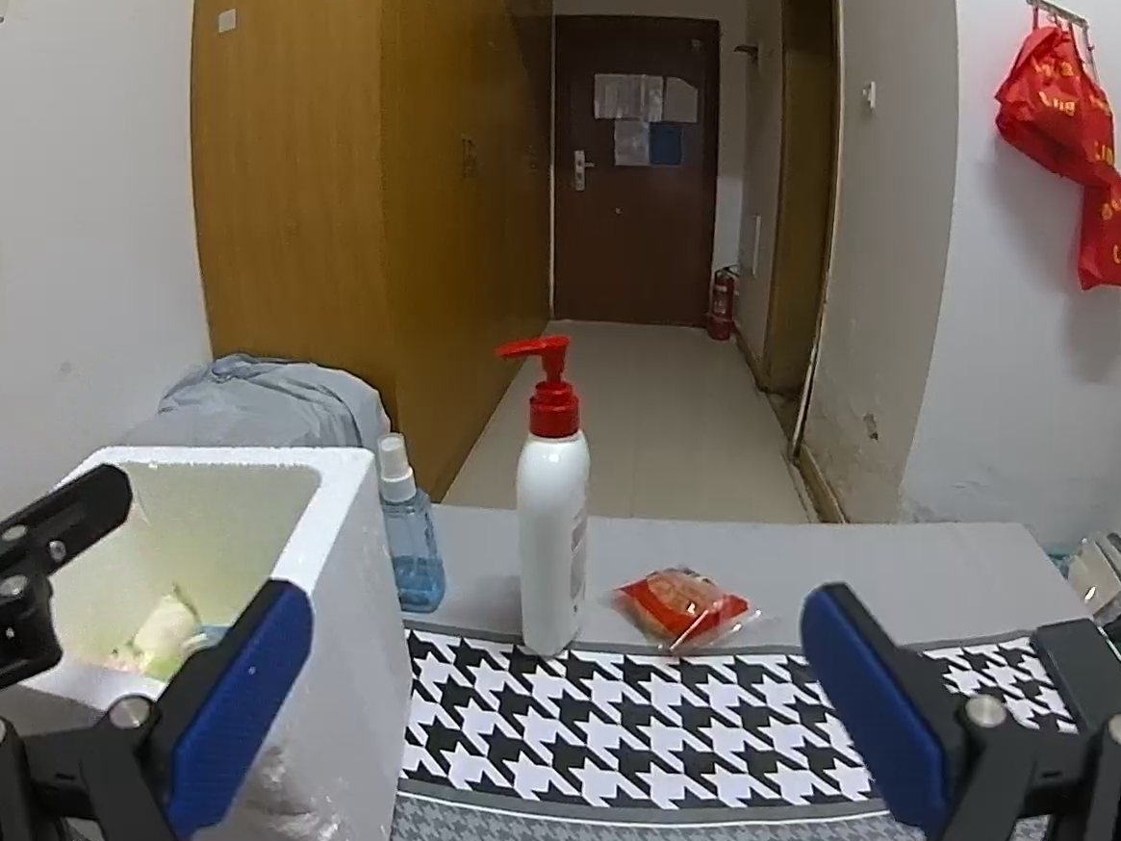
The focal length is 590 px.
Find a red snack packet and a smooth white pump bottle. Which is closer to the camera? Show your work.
Red snack packet: pixel (675, 604), depth ≈ 36.9 cm
Smooth white pump bottle: pixel (556, 461), depth ≈ 31.4 cm
Comparison: 31.4 < 36.9
Answer: smooth white pump bottle
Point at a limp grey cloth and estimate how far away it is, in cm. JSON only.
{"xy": [236, 400], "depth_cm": 129.4}
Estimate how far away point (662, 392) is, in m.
2.750
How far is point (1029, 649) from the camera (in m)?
0.309
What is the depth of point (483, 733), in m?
0.299
